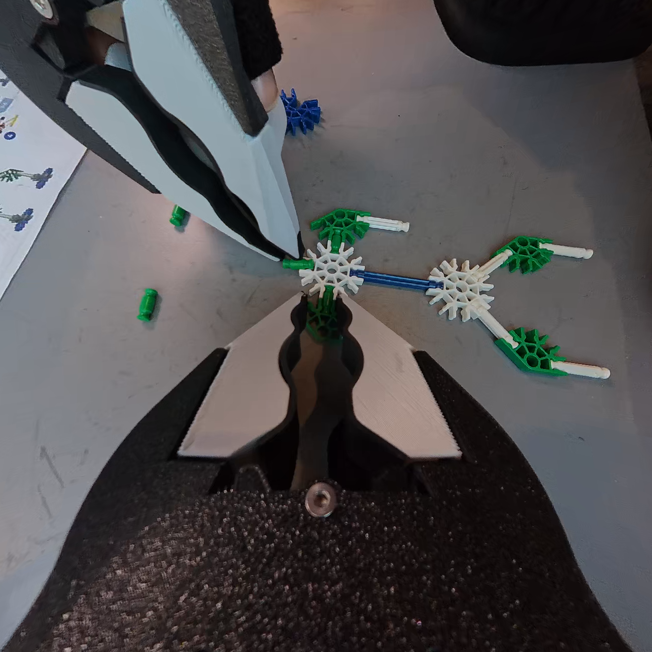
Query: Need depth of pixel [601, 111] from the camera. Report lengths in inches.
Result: 8.4
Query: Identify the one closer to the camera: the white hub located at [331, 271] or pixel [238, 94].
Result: pixel [238, 94]
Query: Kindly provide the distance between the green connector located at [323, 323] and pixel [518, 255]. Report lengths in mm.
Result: 127
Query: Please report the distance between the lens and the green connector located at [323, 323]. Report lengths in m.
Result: 0.151
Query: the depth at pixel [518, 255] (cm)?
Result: 16.7
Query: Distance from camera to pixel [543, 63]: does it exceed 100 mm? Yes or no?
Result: yes
